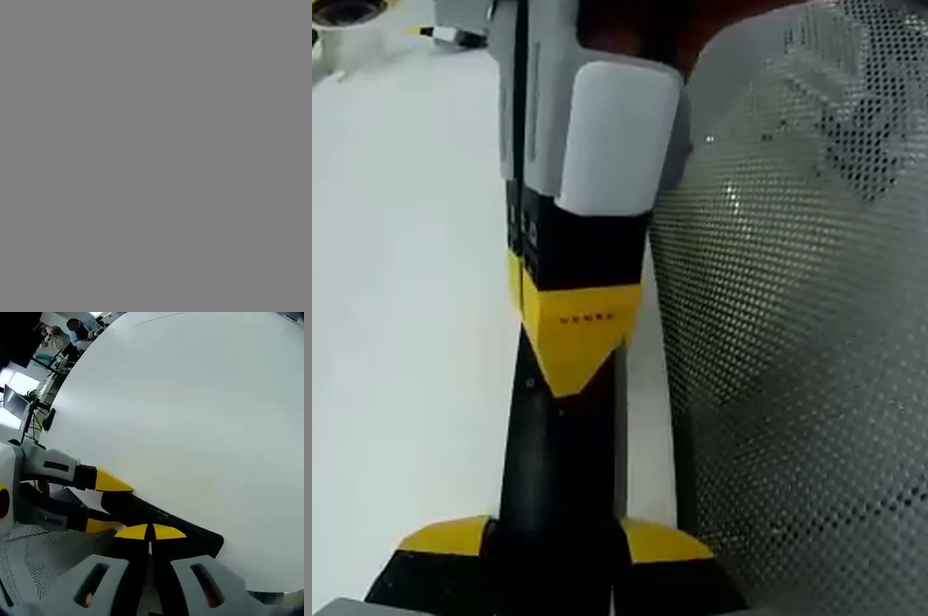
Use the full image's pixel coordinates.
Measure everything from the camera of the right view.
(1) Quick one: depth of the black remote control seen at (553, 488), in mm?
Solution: 100 mm.
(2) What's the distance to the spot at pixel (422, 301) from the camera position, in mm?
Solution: I'd estimate 165 mm.
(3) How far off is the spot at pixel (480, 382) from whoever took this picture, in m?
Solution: Maybe 0.147 m.
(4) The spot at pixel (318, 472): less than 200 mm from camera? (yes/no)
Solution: yes
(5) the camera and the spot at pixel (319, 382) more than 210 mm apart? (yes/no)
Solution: no
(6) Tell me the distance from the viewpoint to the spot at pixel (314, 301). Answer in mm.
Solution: 156 mm from the camera.
